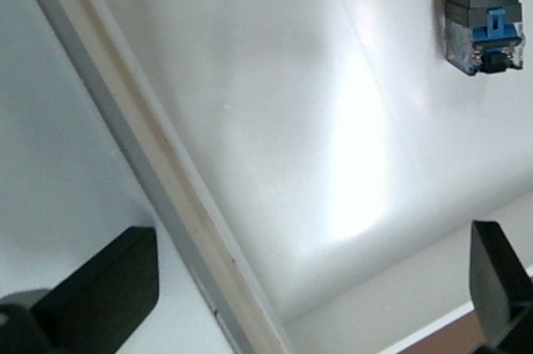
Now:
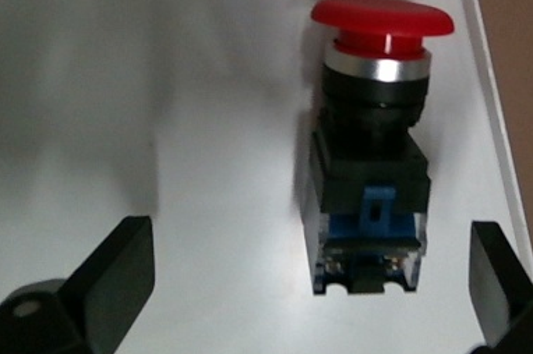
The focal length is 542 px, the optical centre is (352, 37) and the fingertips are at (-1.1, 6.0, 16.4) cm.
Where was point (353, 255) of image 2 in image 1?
[486, 51]
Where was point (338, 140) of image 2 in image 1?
out of view
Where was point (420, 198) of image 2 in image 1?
[517, 14]
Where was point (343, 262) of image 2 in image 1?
[481, 56]
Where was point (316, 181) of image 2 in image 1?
[457, 19]
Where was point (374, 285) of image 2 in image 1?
[500, 66]
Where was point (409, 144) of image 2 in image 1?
out of view
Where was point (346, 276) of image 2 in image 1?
[484, 65]
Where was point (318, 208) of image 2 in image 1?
[464, 28]
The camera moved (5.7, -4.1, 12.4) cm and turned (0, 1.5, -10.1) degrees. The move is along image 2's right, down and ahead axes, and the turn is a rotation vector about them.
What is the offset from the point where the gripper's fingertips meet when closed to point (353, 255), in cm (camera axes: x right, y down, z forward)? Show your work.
In image 1: (486, 51)
Lens distortion: small
With the camera's turn undone = (486, 51) rotated by (0, -1.5, 10.1) degrees = (467, 73)
Shift in y = 73 - 255 = -182 px
Pixels from centre = 73 - 37 = 36 px
Depth = (focal length * move down - pixels from centre * move ahead) / shift = (542 * (-4.1) - 36 * 12.4) / (-182) = (-2222.2 - 446.4) / (-182) = -2668.6 / (-182) = 14.7 cm
Right of the camera = (x - centre x) * depth / focal length = (353 - 352) * 14.7 / 542 = 0.0 cm
Down from the camera = (y - centre y) * depth / focal length = (255 - 37) * 14.7 / 542 = 5.9 cm
Offset = (right, down, depth) - fingertips = (0.0, 5.9, 14.7) - (-1.1, 6.0, 16.4) = (1.1, -0.1, -1.7) cm
Between the fingers? yes
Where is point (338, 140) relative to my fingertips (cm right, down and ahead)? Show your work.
In image 1: out of view, so can't triangulate
Estimated depth ≈ 14.8 cm
Right of the camera = (x - centre x) * depth / focal length = (338 - 352) * 14.8 / 542 = -0.4 cm
Down from the camera = (y - centre y) * depth / focal length = (140 - 37) * 14.8 / 542 = 2.8 cm
Offset = (right, down, depth) - fingertips = (-0.4, 2.8, 14.8) - (-1.1, 6.0, 16.4) = (0.7, -3.2, -1.6) cm
Between the fingers? no
